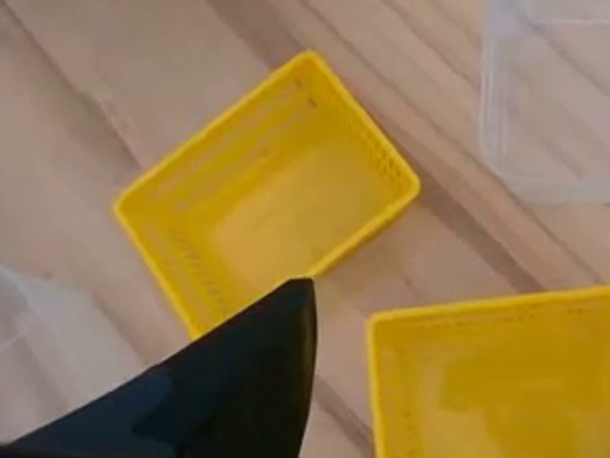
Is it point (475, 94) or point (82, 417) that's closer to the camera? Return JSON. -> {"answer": "point (82, 417)"}
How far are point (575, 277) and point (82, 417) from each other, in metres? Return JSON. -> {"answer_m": 0.370}
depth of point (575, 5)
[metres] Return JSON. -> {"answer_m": 0.415}
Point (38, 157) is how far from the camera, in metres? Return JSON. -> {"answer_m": 0.514}
